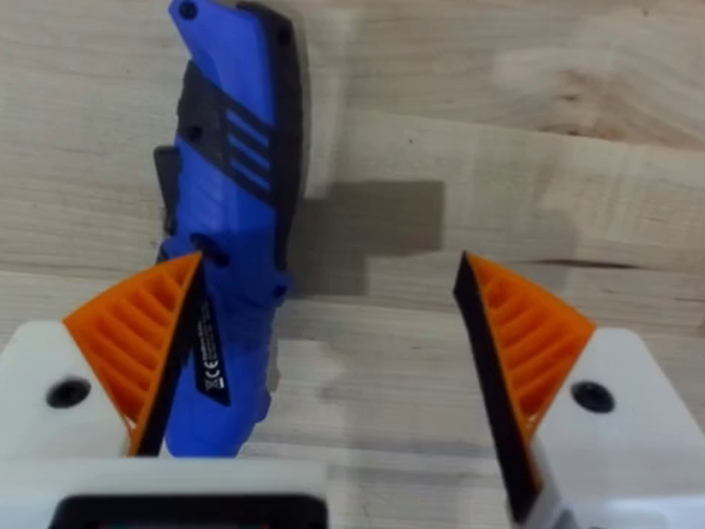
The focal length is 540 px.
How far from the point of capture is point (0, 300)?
0.244 m

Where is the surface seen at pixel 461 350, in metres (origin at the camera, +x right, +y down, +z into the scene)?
(0.056, 0.044, 0.280)

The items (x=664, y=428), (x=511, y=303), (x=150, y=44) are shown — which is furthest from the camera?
(x=150, y=44)

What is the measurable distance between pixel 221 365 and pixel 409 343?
9.9 cm

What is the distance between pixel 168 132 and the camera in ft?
0.734

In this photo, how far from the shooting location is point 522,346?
14.5 cm

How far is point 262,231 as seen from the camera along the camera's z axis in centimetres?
20.6

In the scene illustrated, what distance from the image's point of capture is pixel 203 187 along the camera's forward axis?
19.6 cm

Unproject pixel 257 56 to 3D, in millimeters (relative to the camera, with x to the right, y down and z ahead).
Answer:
(-33, -72, 183)

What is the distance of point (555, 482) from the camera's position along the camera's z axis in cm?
10.4

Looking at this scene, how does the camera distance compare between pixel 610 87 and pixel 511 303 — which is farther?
pixel 610 87

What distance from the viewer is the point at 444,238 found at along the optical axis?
255 mm

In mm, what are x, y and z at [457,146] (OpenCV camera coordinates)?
(46, -52, 239)

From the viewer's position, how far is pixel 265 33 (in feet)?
0.598

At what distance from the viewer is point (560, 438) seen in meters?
0.112

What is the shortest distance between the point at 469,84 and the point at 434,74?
0.052 feet

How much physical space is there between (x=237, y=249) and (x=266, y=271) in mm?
16

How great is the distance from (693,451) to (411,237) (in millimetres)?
156

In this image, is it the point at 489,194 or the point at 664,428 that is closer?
the point at 664,428

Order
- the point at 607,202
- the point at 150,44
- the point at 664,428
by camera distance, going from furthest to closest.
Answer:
the point at 607,202, the point at 150,44, the point at 664,428

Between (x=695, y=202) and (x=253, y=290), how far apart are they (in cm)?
21.0

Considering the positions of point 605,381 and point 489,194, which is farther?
point 489,194
